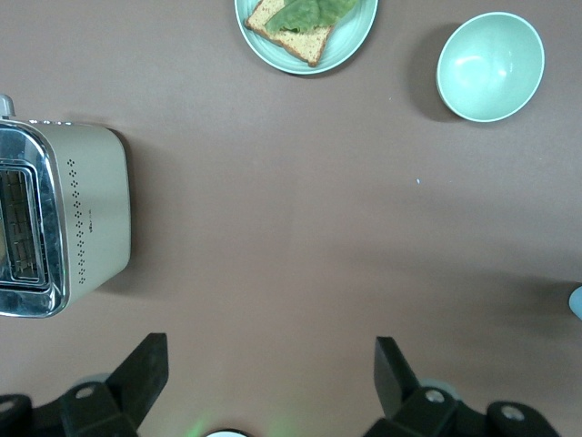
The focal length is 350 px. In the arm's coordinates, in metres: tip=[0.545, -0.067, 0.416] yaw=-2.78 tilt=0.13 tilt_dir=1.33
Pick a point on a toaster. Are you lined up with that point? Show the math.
Toaster: pixel (64, 168)
Spot straight below the gripper: (306, 210)
Error right in the picture ≈ -0.291 m
Error up in the picture ≈ 0.080 m
Picture right, in the arm's axes = (cos(yaw), sin(yaw)) = (cos(-2.78), sin(-2.78)) = (-0.935, -0.354)
Picture up, in the arm's axes = (-sin(yaw), cos(yaw)) = (0.354, -0.935)
Move = error right × picture right + error up × picture up = -0.291 × (-0.935, -0.354) + 0.080 × (0.354, -0.935) = (0.300, 0.028) m
New position = tip + move = (0.545, -0.067) + (0.300, 0.028) = (0.845, -0.039) m
Length of the move = √(0.300² + 0.028²) = 0.301 m
Lined up (within 0.02 m)? 0.301 ≥ 0.02, so no
